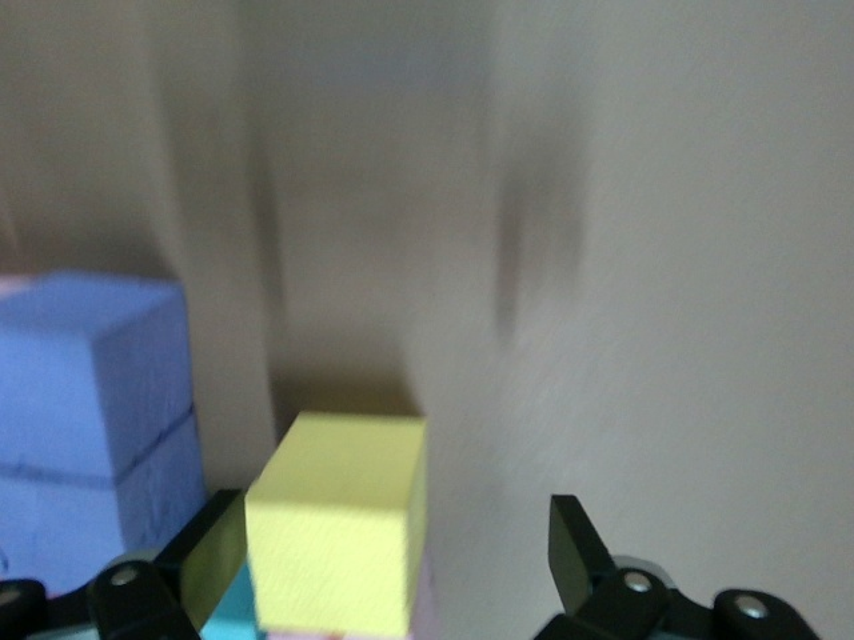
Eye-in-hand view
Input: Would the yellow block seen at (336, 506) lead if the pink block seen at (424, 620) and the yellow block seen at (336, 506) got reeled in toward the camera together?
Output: yes
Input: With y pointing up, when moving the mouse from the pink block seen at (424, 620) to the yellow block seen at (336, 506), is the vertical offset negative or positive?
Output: positive
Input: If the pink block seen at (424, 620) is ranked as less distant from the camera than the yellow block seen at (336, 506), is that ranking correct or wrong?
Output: wrong
